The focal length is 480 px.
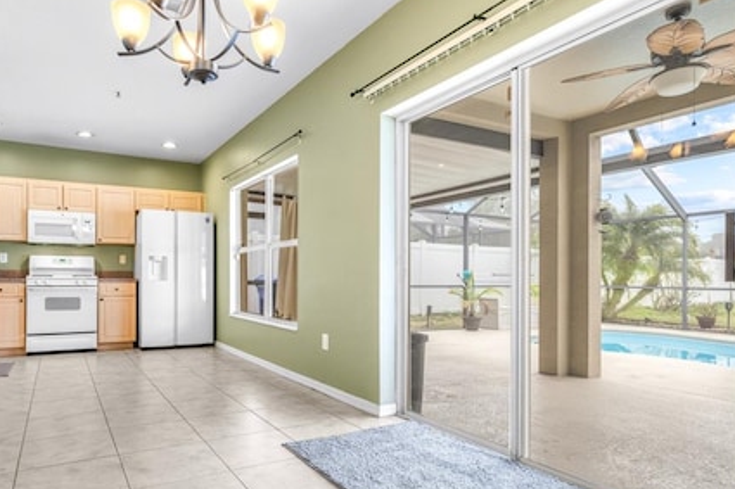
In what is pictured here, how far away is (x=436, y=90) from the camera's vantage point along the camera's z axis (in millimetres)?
2954

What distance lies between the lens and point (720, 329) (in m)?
2.31

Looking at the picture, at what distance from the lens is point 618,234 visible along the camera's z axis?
2.61 m

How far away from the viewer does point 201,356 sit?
17.5 ft

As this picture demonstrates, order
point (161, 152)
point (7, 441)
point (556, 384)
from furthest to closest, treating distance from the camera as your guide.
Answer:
point (161, 152) > point (556, 384) > point (7, 441)

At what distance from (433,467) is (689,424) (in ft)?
5.48

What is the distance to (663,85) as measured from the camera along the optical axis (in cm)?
241

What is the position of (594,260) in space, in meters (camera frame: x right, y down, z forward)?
(1.17, 0.09, 2.74)

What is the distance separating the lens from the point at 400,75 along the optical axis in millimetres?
3006

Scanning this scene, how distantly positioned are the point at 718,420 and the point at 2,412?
4.58 metres

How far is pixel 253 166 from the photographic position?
510 cm

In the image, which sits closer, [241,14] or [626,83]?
[626,83]

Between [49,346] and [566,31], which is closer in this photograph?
[566,31]

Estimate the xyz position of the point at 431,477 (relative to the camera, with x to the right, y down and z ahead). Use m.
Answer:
(0.28, 1.08, 2.20)

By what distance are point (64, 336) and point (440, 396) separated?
4.62m

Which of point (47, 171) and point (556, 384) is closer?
point (556, 384)

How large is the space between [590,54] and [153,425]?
10.3ft

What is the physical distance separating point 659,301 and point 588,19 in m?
1.37

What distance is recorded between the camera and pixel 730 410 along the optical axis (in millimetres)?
3288

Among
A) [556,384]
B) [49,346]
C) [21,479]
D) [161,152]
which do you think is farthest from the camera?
[161,152]

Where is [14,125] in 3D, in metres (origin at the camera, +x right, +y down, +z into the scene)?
(-4.06, -1.38, 5.01)

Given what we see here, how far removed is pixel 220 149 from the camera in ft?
20.1

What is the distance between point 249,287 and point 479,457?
3.74 meters
